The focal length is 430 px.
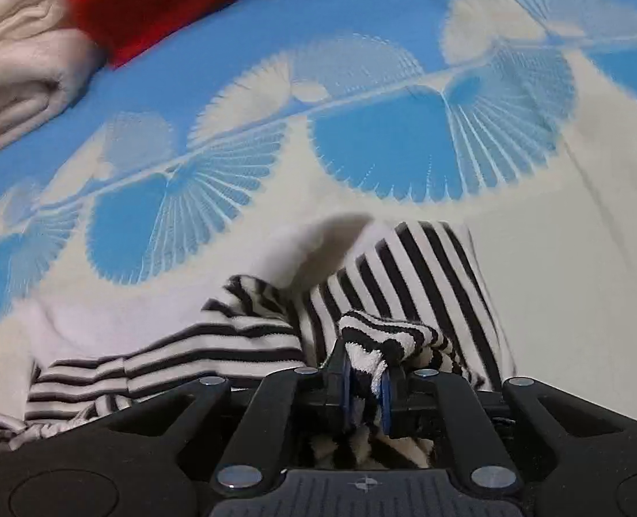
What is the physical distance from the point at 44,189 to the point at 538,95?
68.7 cm

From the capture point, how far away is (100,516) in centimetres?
4.6

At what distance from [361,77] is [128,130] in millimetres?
351

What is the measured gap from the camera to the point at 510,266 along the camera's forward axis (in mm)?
255

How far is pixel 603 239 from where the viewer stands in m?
0.236

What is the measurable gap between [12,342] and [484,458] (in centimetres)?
55.3

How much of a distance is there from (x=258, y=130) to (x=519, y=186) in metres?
0.275

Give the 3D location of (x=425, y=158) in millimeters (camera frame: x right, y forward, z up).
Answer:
(85, 332, 80)

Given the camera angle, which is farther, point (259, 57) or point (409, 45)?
point (259, 57)

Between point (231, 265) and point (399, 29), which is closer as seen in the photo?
point (231, 265)

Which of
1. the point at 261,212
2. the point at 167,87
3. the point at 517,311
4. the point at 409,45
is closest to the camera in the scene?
the point at 517,311

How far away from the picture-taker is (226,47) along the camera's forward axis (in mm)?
593

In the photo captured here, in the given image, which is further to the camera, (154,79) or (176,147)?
(154,79)

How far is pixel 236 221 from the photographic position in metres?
0.380

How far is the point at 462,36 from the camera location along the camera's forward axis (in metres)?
0.401

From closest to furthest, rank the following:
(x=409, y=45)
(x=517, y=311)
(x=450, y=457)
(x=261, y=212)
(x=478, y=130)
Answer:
(x=450, y=457) < (x=517, y=311) < (x=478, y=130) < (x=261, y=212) < (x=409, y=45)

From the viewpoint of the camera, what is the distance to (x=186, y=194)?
0.433 metres

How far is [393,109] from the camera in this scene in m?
0.379

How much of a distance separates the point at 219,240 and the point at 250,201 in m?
0.047

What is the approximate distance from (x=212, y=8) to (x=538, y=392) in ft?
2.790

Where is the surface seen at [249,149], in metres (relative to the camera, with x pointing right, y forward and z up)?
(-0.072, 0.428, 0.110)

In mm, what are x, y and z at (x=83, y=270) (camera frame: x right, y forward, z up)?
(-267, 436, -14)

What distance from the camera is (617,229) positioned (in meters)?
0.235
